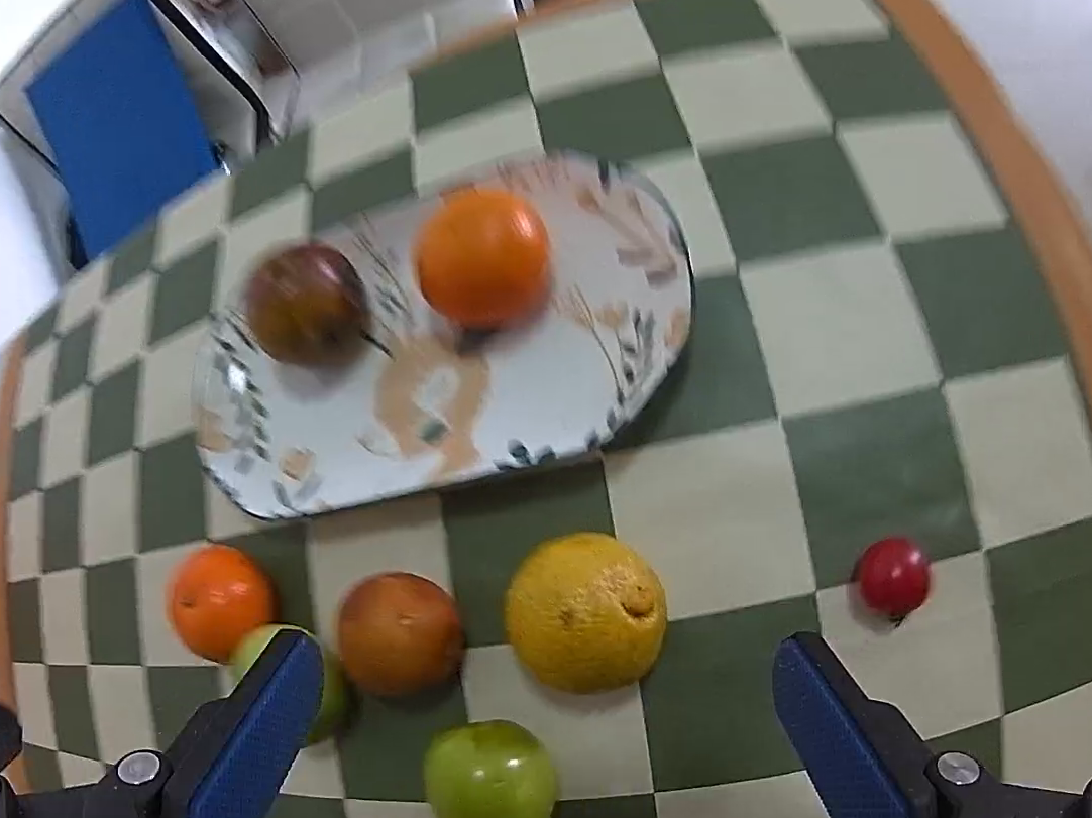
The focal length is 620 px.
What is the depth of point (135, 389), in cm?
39.2
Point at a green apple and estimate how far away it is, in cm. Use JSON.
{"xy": [490, 781], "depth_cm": 21.6}
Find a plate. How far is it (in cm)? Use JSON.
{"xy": [435, 403], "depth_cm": 30.0}
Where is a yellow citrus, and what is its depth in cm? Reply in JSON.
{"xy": [586, 608], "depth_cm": 20.9}
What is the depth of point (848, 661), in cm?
23.1
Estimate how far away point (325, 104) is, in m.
0.836
